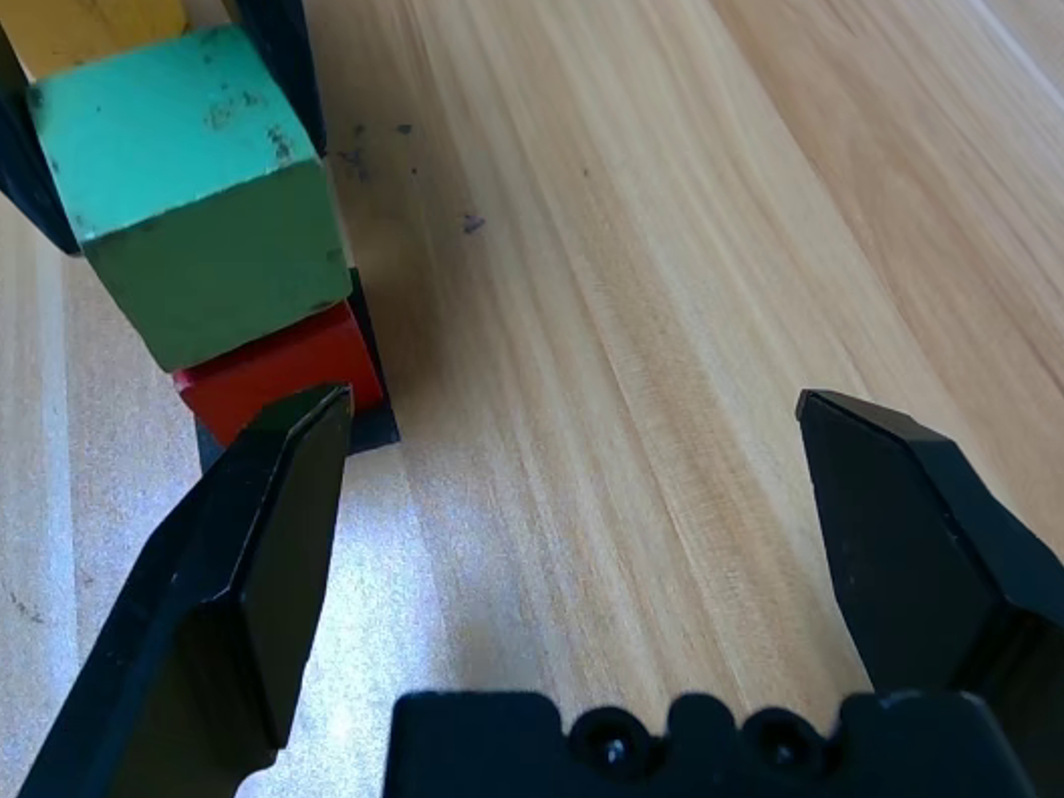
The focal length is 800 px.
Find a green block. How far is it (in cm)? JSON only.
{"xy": [180, 174], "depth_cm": 13.0}
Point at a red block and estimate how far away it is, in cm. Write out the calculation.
Location: (279, 369)
Opposite edges: (199, 420), (370, 349)
Apparent size = √((370 - 199)² + (420 - 349)²) = 185 px
Physical size ≈ 4.0 cm
Distance = focal length × physical size / apparent size = 800 × 4.0 / 185 = 17.3 cm
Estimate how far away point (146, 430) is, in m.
0.204
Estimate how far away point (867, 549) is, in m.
0.106
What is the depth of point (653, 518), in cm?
19.1
